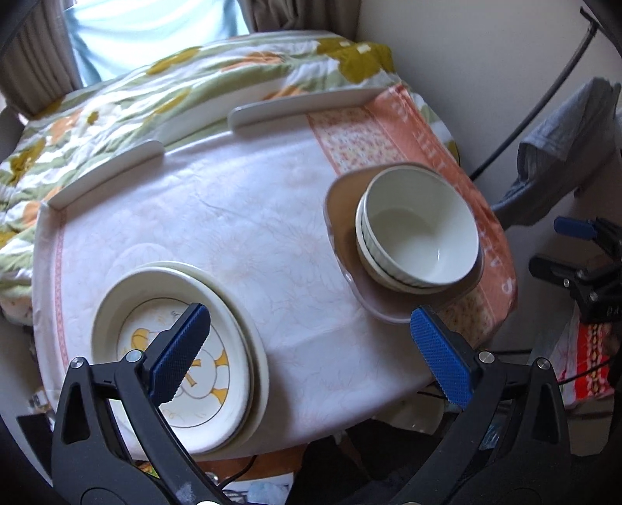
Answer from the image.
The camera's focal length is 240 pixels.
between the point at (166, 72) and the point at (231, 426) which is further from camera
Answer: point at (166, 72)
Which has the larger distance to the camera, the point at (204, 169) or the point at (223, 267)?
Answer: point at (204, 169)
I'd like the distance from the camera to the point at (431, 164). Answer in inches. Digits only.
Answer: 13.8
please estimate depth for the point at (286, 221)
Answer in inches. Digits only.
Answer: 12.4
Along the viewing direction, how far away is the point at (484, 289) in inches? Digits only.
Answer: 11.0
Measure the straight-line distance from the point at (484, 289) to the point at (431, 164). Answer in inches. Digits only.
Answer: 8.7
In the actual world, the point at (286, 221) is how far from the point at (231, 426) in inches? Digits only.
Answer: 10.0
